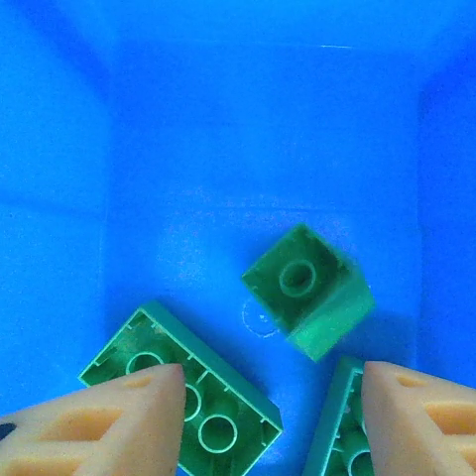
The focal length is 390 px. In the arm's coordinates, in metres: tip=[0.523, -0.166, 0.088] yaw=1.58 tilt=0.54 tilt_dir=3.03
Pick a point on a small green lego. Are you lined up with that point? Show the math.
Small green lego: at (306, 288)
Going straight down, the gripper lands at: (261, 341)
Offset right in the image: about 0.015 m
Offset up in the image: about 0.022 m
Image right, in the arm's axes = (cos(yaw), sin(yaw)) = (cos(1.58), sin(1.58)) = (-0.009, 1.000)
Image up, in the arm's axes = (-sin(yaw), cos(yaw)) = (-1.000, -0.009)
Move = offset right * image right + offset up * image up = 0.015 * (-0.009, 1.000) + 0.022 * (-1.000, -0.009) = (-0.022, 0.015) m
Goal = tip + move = (0.523, -0.166) + (-0.022, 0.015) = (0.501, -0.151) m
Distance to move = sqrt((-0.022)^2 + 0.015^2) = 0.027 m
Lined up (within 0.02 m)? 0.027 >= 0.02, so no
